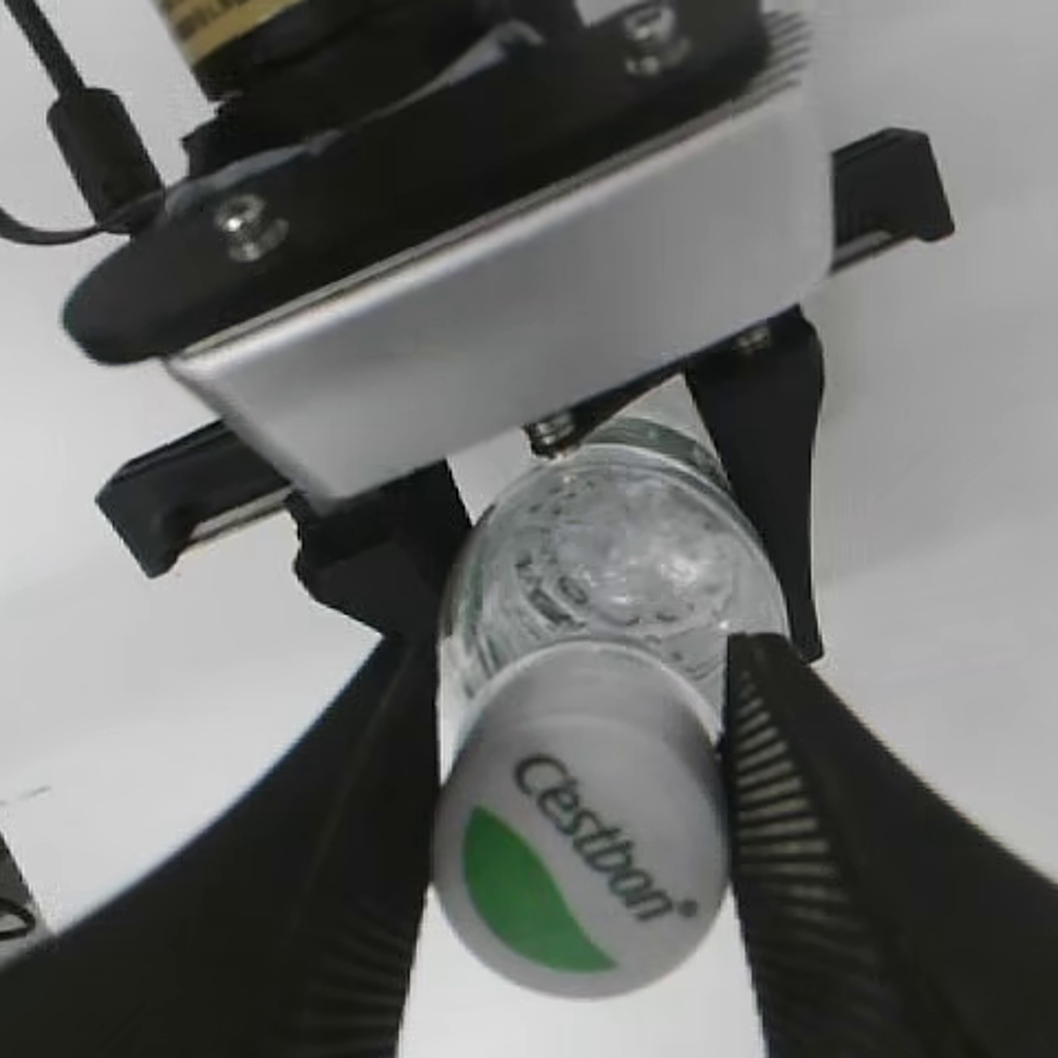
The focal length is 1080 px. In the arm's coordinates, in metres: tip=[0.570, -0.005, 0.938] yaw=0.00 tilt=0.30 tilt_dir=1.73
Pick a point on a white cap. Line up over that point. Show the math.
White cap: pixel (580, 847)
Going straight down, the gripper lands at: (586, 715)
Error right in the picture ≈ -0.001 m
Error up in the picture ≈ -0.008 m
Picture right, in the arm's axes = (cos(yaw), sin(yaw)) = (cos(0.00), sin(0.00)) = (1.000, 0.000)
Picture up, in the arm's axes = (-sin(yaw), cos(yaw)) = (0.000, 1.000)
Move = error right · picture right + error up · picture up = -0.001 · (1.000, 0.000) + (-0.008) · (0.000, 1.000) = (-0.001, -0.008) m
New position = tip + move = (0.570, -0.005) + (-0.001, -0.008) = (0.569, -0.013) m
Length of the move = √((-0.001)² + (-0.008)²) = 0.008 m
Lined up before the move (within 0.02 m)? 0.008 < 0.02, so yes
